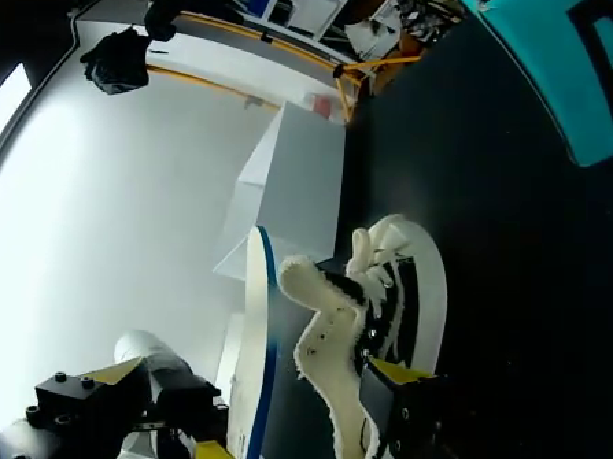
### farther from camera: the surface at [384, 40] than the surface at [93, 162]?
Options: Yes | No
Yes

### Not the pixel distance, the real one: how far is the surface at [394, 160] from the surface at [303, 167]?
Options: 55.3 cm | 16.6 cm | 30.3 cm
16.6 cm

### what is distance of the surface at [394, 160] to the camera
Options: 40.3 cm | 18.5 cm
40.3 cm

